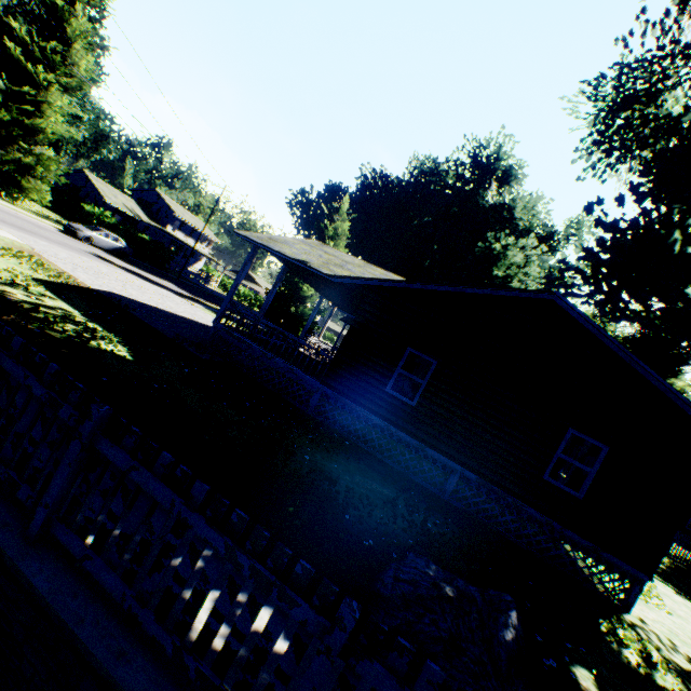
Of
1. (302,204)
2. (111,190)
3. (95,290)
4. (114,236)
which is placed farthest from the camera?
(302,204)

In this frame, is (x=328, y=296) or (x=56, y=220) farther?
(x=56, y=220)

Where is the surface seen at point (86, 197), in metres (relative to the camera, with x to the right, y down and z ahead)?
(-34.22, -19.64, 45.72)

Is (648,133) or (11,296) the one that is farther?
(648,133)

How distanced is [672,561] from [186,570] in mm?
31465

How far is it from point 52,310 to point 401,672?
10612mm

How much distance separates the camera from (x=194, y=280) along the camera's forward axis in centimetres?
5753

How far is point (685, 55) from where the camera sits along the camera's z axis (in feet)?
36.7

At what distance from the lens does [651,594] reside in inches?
468

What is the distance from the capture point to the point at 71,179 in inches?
1849

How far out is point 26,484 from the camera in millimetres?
3088

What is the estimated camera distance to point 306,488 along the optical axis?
6359 millimetres

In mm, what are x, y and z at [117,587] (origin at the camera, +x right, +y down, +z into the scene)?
(-1750, 1858, 2648)

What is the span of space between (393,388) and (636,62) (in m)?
16.8

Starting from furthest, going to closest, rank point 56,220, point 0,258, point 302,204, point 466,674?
point 302,204 → point 56,220 → point 0,258 → point 466,674

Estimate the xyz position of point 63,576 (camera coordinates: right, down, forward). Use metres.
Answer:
(-2.26, 1.84, 2.76)

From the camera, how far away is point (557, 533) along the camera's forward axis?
943 centimetres

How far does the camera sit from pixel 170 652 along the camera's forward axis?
2459mm

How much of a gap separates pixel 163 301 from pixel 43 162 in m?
19.4

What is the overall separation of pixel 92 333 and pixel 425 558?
29.6 feet

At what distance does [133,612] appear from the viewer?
2.58 metres

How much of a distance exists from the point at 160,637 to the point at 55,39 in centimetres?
3872
